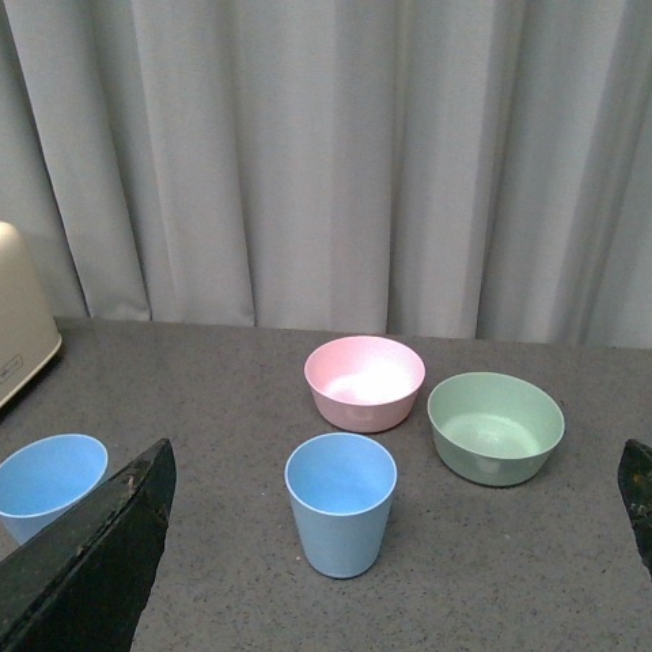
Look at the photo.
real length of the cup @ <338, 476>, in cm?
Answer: About 10.0 centimetres, I think.
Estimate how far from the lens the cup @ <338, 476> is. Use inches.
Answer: Depth: 16.3 inches.
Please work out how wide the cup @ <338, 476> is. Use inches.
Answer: Looks like 2.5 inches.
